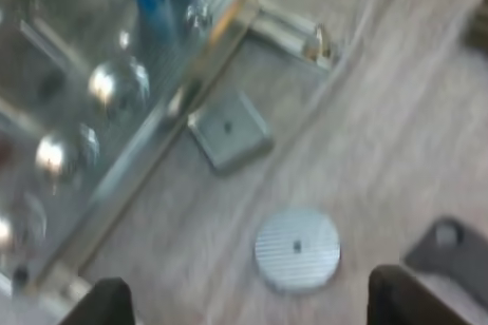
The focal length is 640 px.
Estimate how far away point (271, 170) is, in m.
0.42
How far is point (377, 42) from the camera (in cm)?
43.6
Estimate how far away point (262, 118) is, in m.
0.43
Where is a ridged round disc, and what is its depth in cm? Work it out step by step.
Position in the image: (299, 240)
Edge pixels: (255, 250), (339, 250)
Size in the image = 339 − 255 = 84 px
Actual size ≈ 4.9 cm
Depth = focal length × actual size / size in the image = 640 × 4.9 / 84 = 37.3 cm
